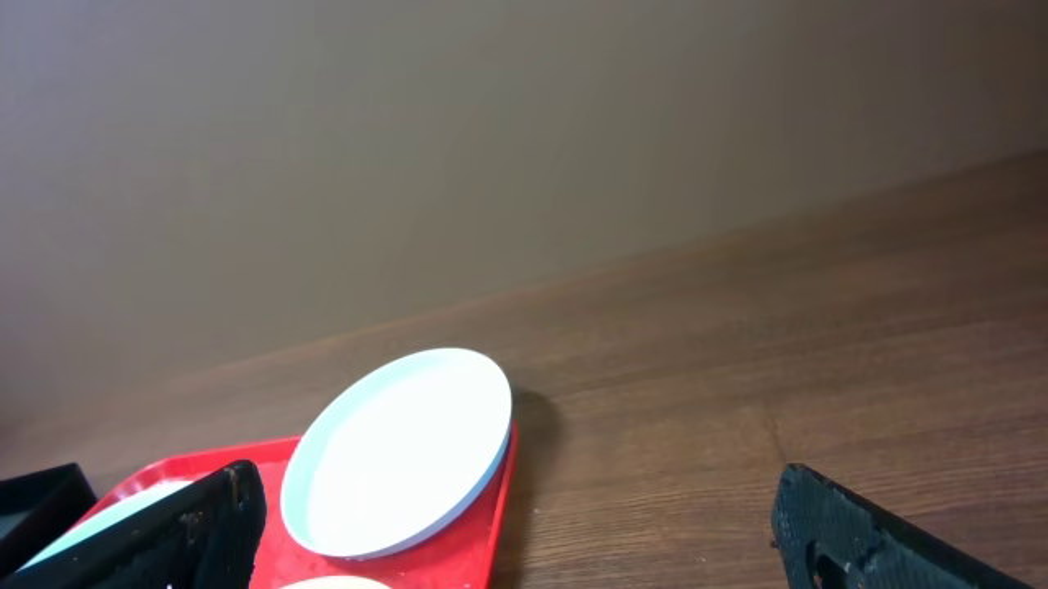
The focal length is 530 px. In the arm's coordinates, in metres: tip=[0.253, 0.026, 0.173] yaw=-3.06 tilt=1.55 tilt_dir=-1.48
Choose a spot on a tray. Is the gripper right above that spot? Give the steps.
Tray: pixel (477, 558)
Going straight down, the gripper lands: below the picture
Gap right in the picture ≈ -0.087 m
Gap up in the picture ≈ 0.141 m
Picture right, in the arm's axes = (cos(yaw), sin(yaw)) = (cos(-3.06), sin(-3.06)) = (-0.997, -0.082)
Picture up, in the arm's axes = (-sin(yaw), cos(yaw)) = (0.082, -0.997)
Move = gap right × picture right + gap up × picture up = -0.087 × (-0.997, -0.082) + 0.141 × (0.082, -0.997) = (0.098, -0.133) m
Target = tip + move = (0.253, 0.026) + (0.098, -0.133) = (0.351, -0.107) m
Length of the move = √(0.098² + (-0.133)²) = 0.165 m
Lined up (within 0.02 m)? 0.165 ≥ 0.02, so no
